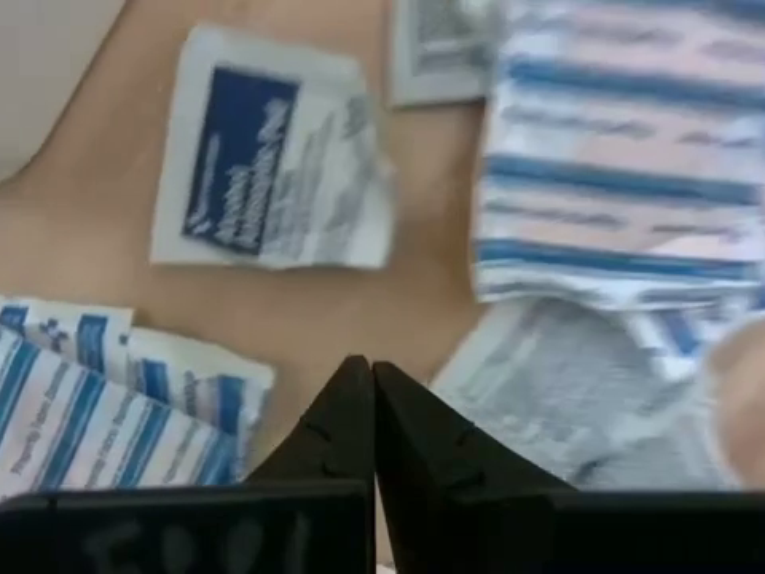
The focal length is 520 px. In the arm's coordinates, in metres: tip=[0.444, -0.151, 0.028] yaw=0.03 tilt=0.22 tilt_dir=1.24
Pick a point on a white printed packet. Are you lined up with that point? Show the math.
White printed packet: pixel (273, 201)
Going straight down, the gripper lands at: (371, 370)
Gap right in the image ≈ -0.021 m
Gap up in the image ≈ 0.038 m
Image right, in the arm's axes = (cos(yaw), sin(yaw)) = (cos(0.03), sin(0.03)) = (1.000, 0.030)
Image up, in the arm's axes = (-sin(yaw), cos(yaw)) = (-0.030, 1.000)
Move = gap right · image right + gap up · image up = -0.021 · (1.000, 0.030) + 0.038 · (-0.030, 1.000) = (-0.022, 0.037) m
New position = tip + move = (0.444, -0.151) + (-0.022, 0.037) = (0.422, -0.114) m
Distance to move = √((-0.022)² + 0.037²) = 0.043 m
Lined up (within 0.02 m)? 0.043 ≥ 0.02, so no
